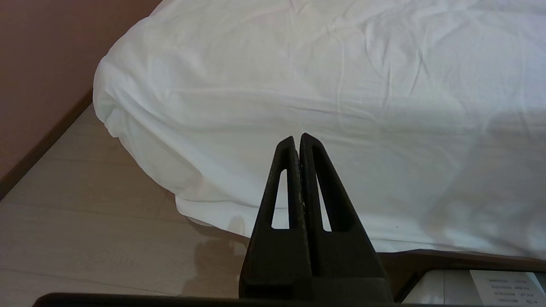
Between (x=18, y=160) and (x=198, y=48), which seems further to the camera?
(x=18, y=160)

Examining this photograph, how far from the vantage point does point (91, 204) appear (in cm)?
91.7

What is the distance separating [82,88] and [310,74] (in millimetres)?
1289

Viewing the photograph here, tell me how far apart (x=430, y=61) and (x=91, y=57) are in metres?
1.430

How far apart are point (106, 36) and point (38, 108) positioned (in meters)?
0.502

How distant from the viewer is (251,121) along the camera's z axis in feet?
1.176

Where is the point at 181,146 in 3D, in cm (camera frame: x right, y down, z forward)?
(-13.1, -1.6, 39.8)

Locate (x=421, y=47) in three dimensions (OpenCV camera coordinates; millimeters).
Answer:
(177, -132, 332)

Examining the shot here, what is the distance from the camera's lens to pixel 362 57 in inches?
13.24

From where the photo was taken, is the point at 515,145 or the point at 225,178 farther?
the point at 225,178

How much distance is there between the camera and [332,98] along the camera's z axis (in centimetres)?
32.4

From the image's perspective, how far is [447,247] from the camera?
1.392 feet

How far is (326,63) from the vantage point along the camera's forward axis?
338mm

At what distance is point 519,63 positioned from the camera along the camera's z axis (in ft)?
0.996

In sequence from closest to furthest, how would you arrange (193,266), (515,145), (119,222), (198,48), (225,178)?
(515,145)
(198,48)
(225,178)
(193,266)
(119,222)

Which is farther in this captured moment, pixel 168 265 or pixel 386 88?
pixel 168 265

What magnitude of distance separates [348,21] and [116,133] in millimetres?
386

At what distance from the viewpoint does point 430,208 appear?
1.328ft

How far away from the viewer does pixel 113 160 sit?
3.368 ft

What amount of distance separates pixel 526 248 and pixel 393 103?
1.033 feet

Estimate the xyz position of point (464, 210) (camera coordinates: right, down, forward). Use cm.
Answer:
(27.4, 7.5, 39.6)

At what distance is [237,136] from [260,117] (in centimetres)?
4.6

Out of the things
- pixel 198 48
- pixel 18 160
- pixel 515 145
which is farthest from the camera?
pixel 18 160
